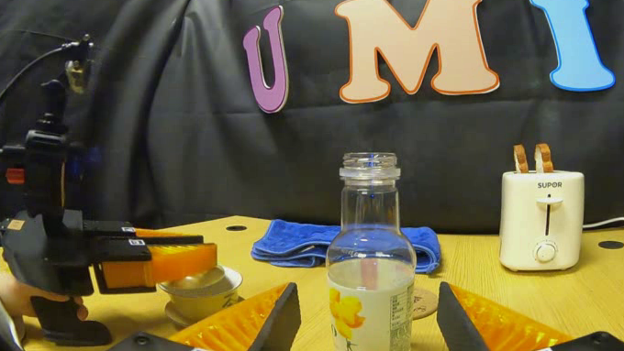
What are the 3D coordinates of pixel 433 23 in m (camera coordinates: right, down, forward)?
(0.265, -0.405, 0.552)

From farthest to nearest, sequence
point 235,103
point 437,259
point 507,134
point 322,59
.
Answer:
point 235,103
point 322,59
point 507,134
point 437,259

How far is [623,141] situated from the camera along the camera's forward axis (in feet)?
1.132

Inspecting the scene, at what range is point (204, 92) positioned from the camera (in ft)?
3.099

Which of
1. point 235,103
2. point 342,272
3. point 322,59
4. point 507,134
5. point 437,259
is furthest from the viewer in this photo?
point 235,103

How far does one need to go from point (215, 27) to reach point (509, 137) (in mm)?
1054

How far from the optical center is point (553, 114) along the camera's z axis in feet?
1.435

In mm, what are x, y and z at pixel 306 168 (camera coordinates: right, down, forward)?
(-16, -21, 769)

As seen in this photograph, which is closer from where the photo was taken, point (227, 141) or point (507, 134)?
point (507, 134)

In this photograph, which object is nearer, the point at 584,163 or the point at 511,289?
the point at 511,289

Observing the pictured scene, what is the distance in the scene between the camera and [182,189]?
38.82 inches

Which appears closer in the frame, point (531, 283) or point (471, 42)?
point (531, 283)

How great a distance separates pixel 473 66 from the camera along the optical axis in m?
0.519

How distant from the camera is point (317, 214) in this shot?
77.9 cm

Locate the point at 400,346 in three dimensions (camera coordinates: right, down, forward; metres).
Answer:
(0.054, 0.139, 0.167)

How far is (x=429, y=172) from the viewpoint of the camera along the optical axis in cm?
59.9

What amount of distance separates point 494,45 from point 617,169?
0.426 meters

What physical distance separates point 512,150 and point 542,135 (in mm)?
79

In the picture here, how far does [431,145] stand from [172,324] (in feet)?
1.957

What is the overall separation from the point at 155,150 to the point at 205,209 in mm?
308

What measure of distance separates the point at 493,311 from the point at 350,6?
0.809 m

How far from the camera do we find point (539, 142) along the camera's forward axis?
0.465 metres

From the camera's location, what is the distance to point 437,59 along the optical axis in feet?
1.838
